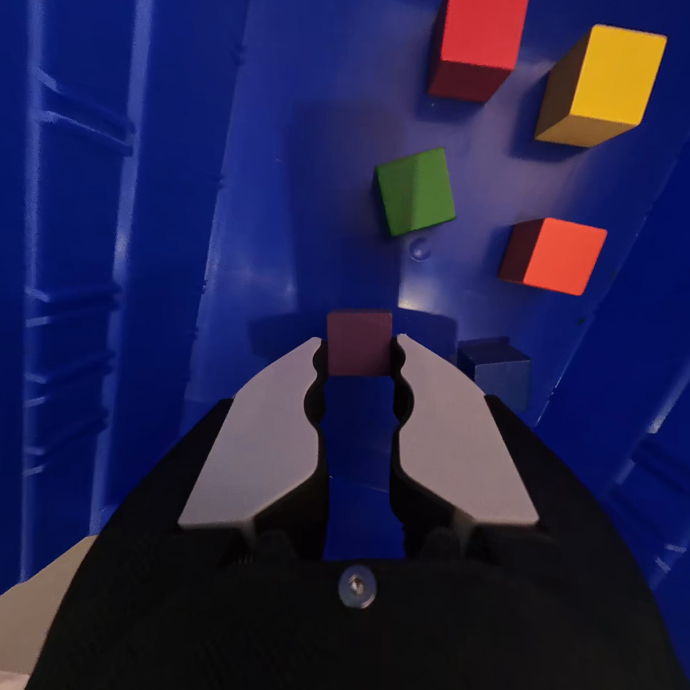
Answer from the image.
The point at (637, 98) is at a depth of 109 mm.
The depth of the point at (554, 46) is 128 mm.
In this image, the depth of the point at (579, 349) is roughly 156 mm.
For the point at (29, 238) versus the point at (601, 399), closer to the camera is the point at (29, 238).
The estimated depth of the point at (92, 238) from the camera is 97 mm.
